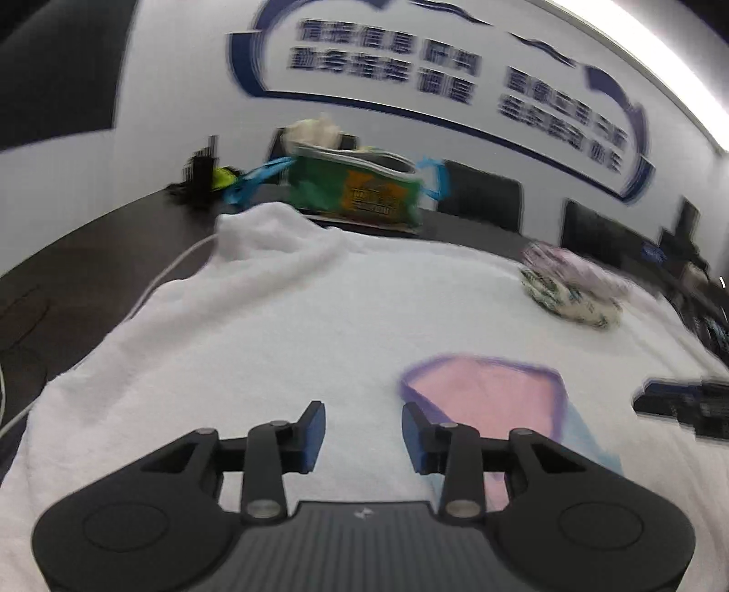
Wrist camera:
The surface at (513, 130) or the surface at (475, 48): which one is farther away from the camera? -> surface at (513, 130)
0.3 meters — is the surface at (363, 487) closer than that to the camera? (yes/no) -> Yes
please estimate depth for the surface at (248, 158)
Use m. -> 2.29
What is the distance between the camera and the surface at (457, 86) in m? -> 2.04
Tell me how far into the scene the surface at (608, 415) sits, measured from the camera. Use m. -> 0.28
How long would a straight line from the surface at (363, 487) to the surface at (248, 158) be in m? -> 2.70
